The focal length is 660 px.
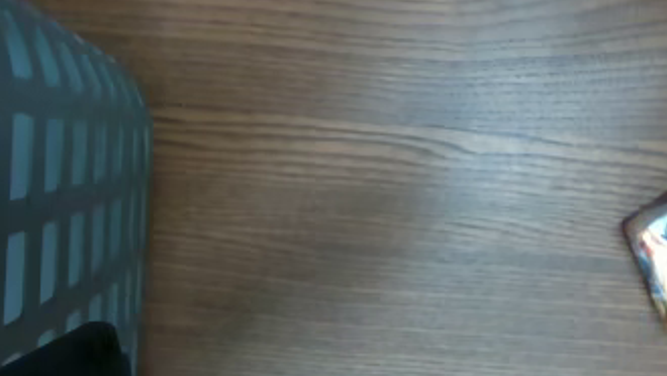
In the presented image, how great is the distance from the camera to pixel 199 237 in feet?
1.329

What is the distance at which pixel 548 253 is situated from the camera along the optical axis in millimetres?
388

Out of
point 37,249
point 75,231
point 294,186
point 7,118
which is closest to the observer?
point 7,118

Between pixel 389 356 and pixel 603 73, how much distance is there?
0.703 feet

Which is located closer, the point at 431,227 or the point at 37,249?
the point at 37,249

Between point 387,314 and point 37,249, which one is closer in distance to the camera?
point 37,249

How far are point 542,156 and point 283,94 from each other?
6.25 inches

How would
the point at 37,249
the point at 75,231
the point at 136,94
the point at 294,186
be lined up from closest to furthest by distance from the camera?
1. the point at 37,249
2. the point at 75,231
3. the point at 136,94
4. the point at 294,186

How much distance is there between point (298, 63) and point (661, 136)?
22.6cm

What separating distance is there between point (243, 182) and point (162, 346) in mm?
106

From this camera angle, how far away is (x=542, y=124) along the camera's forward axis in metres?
0.382

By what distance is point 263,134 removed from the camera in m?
0.397

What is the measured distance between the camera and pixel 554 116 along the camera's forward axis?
38.1 centimetres

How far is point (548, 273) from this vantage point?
0.389 metres

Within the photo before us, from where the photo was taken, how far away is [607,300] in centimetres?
38.7

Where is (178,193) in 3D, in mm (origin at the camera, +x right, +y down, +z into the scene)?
(-87, 2, 404)

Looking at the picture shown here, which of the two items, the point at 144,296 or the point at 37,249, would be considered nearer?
the point at 37,249

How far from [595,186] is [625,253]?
45 millimetres

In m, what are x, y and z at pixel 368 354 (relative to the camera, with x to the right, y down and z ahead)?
(0.023, 0.099, 0.402)

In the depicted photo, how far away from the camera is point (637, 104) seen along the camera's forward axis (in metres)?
0.375

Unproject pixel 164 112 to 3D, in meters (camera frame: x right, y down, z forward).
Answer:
(-0.096, -0.045, 0.401)

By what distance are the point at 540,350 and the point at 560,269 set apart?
5.1cm

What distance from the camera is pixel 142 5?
39.7cm
